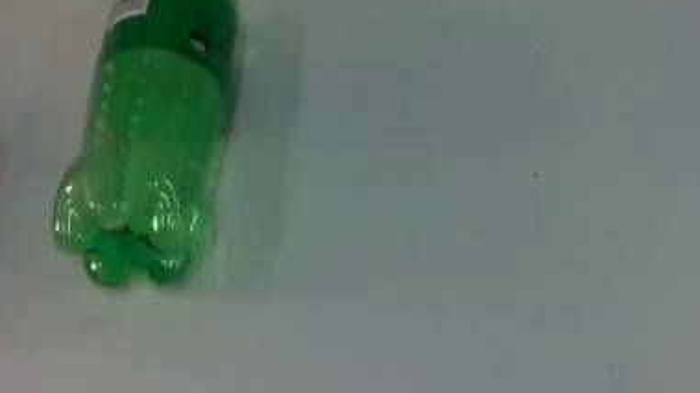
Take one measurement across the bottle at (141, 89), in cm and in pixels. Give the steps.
Real size ≈ 6.0 cm
Endpoints: (95, 76), (226, 114)
Size in the image = sqrt((226 - 95)^2 + (114 - 76)^2) = 136 px
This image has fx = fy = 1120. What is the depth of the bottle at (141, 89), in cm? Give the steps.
Depth = focal length * real size / size in the image = 1120 * 6.0 / 136 = 49.4 cm
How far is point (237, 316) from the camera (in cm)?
48.3
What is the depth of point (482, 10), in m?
0.61
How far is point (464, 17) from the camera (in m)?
0.60
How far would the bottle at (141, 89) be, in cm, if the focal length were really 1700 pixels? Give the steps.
Depth = focal length * real size / size in the image = 1700 * 6.0 / 136 = 75.0 cm
